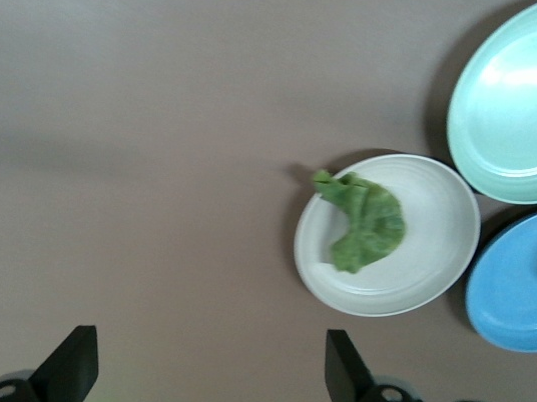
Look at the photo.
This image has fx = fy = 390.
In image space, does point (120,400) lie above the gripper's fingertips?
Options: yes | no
no
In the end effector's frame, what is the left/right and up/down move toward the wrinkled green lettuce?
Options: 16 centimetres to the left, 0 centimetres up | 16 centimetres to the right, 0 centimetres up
16 centimetres to the right, 0 centimetres up
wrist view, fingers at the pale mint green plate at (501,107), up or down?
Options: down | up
up
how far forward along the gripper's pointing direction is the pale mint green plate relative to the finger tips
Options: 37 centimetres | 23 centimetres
23 centimetres
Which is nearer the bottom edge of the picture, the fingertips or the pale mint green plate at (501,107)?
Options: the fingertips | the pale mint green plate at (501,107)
the fingertips
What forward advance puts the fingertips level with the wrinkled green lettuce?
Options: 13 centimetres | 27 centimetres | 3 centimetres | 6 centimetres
27 centimetres
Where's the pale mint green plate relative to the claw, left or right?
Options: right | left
right
